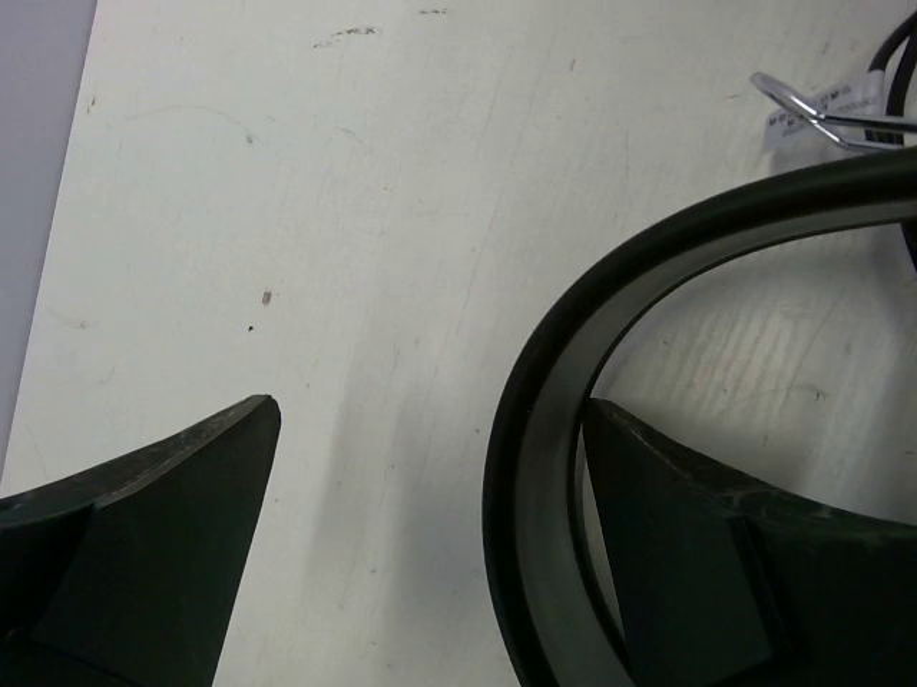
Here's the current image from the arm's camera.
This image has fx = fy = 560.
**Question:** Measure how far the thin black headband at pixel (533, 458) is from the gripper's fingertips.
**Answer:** I'd put it at 1.2 in.

